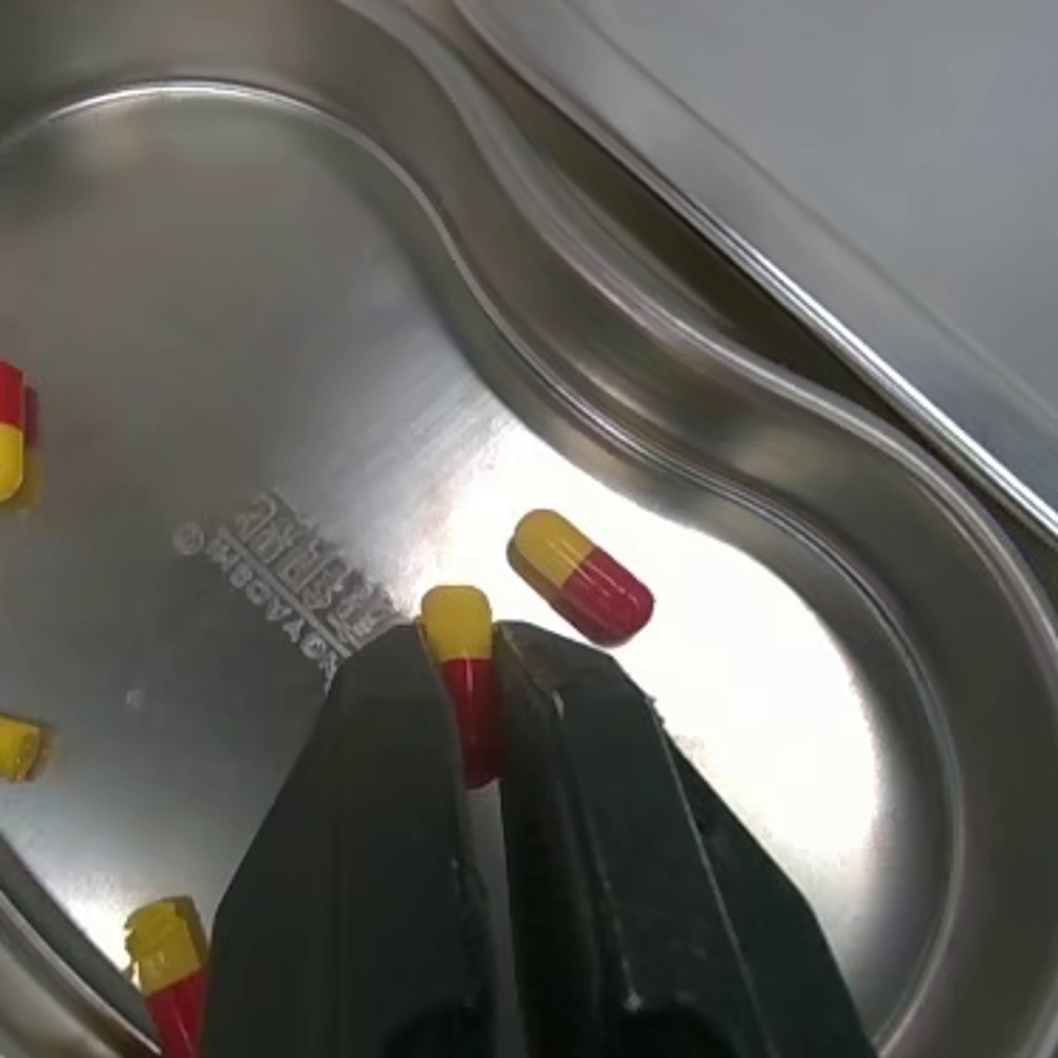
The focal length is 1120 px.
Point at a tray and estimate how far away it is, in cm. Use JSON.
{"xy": [323, 335], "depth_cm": 15.1}
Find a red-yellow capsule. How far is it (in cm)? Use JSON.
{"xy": [606, 603], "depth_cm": 13.5}
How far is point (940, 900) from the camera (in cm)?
12.4
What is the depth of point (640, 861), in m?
0.065
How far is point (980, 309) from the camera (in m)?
0.153
